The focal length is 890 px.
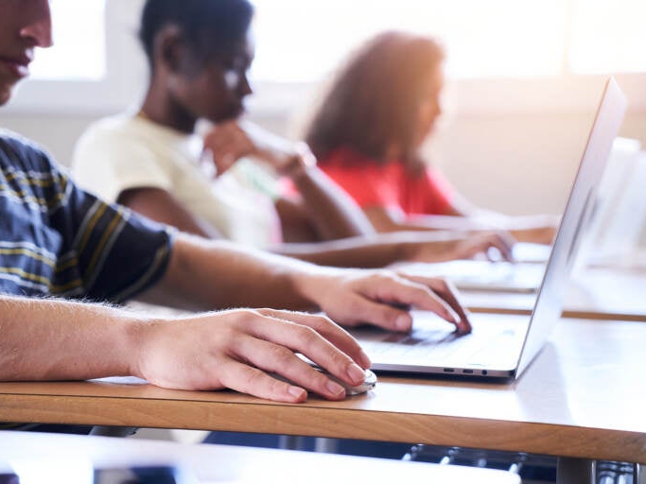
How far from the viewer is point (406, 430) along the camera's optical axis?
0.60 m

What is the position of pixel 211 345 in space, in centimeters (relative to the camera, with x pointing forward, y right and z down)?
(67, -8, 8)

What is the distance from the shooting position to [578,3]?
9.67 ft

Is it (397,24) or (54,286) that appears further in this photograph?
(397,24)

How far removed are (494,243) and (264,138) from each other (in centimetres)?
77

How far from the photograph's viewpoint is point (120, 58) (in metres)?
3.23

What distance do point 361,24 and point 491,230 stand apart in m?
1.55

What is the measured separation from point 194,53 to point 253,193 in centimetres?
49

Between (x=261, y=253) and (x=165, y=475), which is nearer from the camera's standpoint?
(x=165, y=475)

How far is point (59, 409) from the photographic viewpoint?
652 millimetres

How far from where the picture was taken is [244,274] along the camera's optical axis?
117 cm

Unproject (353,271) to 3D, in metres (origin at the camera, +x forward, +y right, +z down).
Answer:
(1.03, 0.03, 0.03)

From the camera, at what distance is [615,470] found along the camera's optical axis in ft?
2.13

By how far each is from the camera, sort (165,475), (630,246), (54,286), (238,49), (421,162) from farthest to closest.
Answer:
(421,162) → (630,246) → (238,49) → (54,286) → (165,475)

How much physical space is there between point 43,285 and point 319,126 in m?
1.64

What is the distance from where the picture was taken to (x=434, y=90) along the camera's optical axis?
265 centimetres

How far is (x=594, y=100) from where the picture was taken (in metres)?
2.88

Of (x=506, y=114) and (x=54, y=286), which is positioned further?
(x=506, y=114)

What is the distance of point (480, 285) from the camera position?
1409mm

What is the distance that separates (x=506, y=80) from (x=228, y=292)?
6.60ft

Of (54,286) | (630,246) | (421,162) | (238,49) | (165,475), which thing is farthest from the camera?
(421,162)

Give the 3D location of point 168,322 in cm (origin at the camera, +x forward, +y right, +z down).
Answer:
(71, -12, 6)

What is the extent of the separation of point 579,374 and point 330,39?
258 cm
